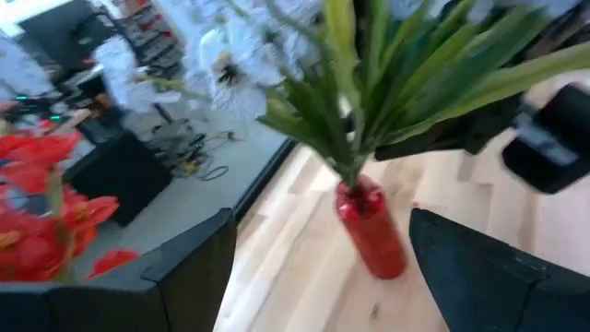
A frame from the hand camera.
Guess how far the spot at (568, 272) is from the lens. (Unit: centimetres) 6.2 cm
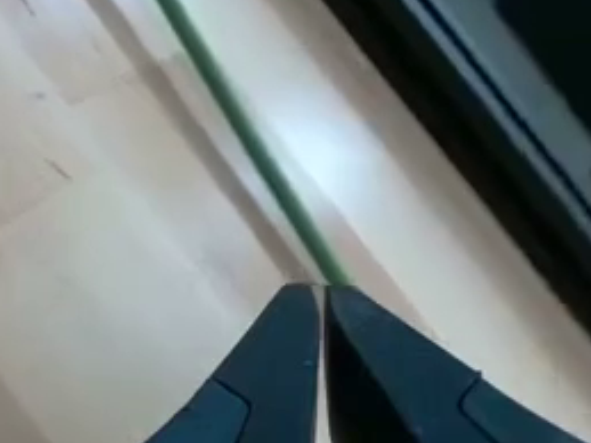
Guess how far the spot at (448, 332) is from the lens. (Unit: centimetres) 17.9 cm
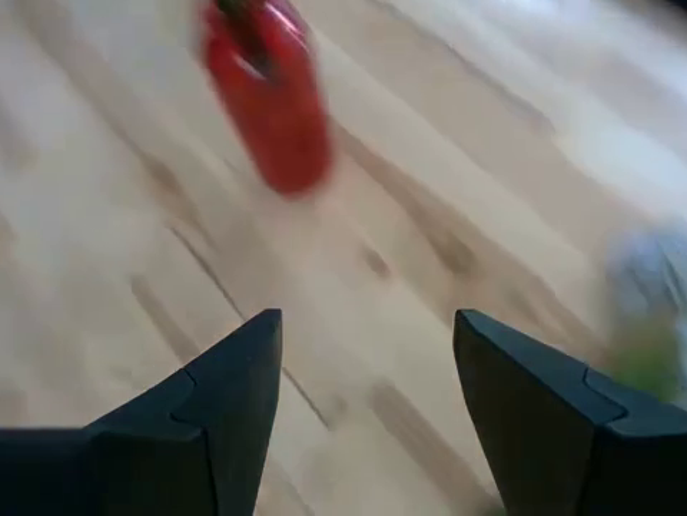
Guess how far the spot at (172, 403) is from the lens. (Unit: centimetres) 6.2 cm
